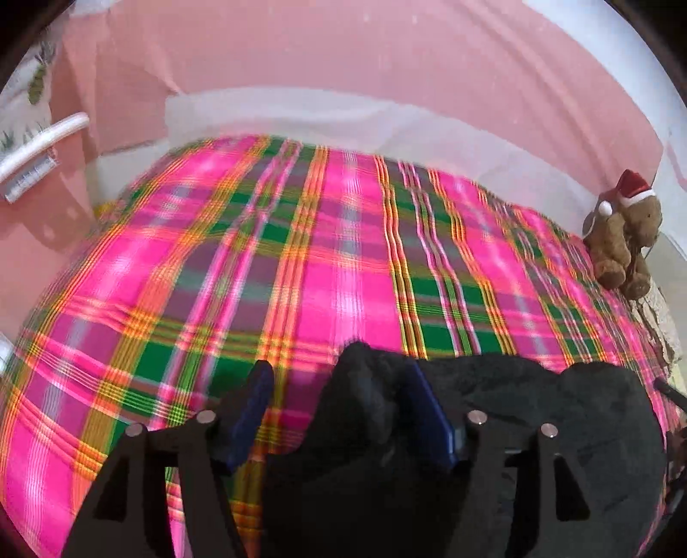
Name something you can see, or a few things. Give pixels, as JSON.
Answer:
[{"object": "white rail", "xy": [43, 146]}, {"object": "pink wall", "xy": [344, 65]}, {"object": "red Santa hat", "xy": [633, 185]}, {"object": "black garment", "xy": [544, 390]}]

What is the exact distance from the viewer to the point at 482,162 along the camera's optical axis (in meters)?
0.566

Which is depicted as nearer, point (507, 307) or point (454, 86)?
point (507, 307)

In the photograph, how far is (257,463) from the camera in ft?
0.493

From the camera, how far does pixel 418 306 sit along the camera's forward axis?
29.2cm

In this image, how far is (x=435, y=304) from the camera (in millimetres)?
299

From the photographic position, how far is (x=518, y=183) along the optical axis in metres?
0.585

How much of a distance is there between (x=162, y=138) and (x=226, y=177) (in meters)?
0.434

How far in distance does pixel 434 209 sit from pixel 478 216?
0.121 metres

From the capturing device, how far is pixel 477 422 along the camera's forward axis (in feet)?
0.220

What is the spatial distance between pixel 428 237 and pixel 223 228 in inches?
12.11

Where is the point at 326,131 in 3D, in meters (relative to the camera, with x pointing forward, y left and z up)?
(0.553, 0.031, 0.395)

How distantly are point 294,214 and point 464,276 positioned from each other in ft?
0.846

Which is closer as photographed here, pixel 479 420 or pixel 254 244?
pixel 479 420

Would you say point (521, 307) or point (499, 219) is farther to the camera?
point (499, 219)

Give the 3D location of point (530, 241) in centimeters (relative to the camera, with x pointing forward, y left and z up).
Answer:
(50.1, -45.7, 12.5)

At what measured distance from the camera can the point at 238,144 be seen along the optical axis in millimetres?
494

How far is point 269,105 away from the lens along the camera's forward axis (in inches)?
19.80
